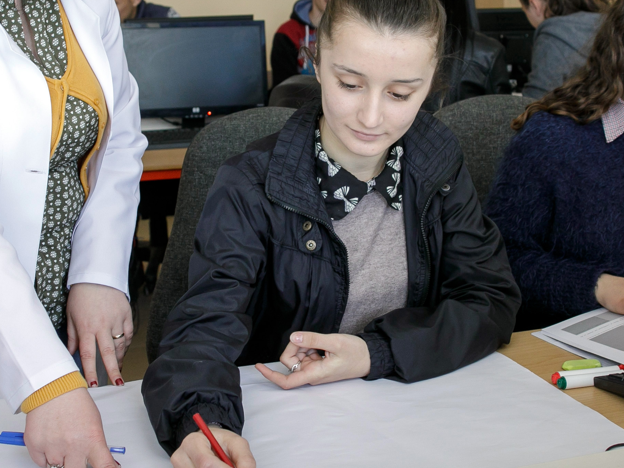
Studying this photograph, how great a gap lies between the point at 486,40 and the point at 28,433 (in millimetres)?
2537

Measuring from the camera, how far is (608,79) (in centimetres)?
173

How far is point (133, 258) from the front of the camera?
3.74 meters

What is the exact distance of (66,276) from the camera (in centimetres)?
141

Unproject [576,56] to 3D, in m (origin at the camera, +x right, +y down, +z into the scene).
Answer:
(0.81, -0.54, 3.08)

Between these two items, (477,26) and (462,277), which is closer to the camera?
(462,277)

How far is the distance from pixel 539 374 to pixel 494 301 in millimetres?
125

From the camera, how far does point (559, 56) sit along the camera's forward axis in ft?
10.3

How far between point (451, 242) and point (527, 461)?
1.41 ft

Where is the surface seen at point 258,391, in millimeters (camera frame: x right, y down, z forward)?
(-65, 190, 1227)

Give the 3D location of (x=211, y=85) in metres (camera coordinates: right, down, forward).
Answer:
(-0.34, -0.49, 3.32)

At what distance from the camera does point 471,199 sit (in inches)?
55.6

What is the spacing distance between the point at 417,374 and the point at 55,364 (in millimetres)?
457

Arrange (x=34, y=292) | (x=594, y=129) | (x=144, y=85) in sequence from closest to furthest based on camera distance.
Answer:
(x=34, y=292)
(x=594, y=129)
(x=144, y=85)

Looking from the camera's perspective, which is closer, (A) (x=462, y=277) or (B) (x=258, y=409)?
(B) (x=258, y=409)

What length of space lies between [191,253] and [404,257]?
0.97ft

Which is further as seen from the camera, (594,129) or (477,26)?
(477,26)

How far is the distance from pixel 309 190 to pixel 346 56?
185mm

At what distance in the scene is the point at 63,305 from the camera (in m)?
1.42

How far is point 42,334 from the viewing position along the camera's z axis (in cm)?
101

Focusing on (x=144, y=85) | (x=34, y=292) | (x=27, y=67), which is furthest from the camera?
(x=144, y=85)

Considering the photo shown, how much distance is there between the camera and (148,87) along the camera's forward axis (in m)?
3.26

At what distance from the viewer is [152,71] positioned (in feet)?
10.7
